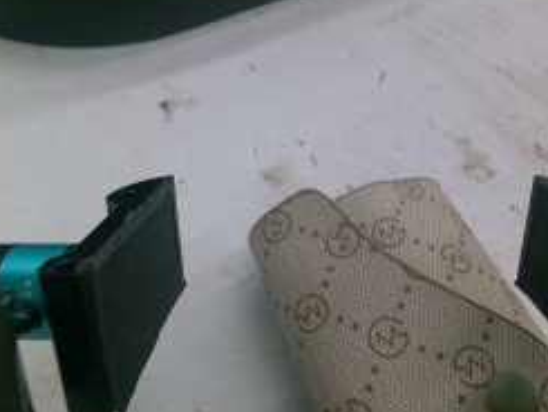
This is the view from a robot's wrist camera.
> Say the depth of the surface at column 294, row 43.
approx. 0.214 meters
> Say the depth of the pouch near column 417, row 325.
approx. 0.108 meters
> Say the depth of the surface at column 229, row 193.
approx. 0.161 meters
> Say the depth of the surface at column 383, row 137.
approx. 0.183 meters
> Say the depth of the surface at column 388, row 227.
approx. 0.129 meters
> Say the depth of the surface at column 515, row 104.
approx. 0.202 meters
